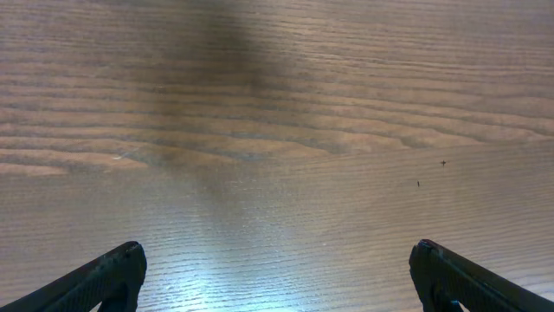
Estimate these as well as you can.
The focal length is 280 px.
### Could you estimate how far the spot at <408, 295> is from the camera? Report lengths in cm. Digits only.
27.4

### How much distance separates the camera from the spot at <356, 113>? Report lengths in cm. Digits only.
28.0

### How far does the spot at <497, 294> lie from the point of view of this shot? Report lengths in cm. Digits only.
6.3

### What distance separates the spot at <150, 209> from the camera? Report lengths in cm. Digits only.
23.2

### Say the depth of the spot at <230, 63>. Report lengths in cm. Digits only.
25.8

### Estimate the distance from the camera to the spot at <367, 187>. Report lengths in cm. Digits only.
27.5

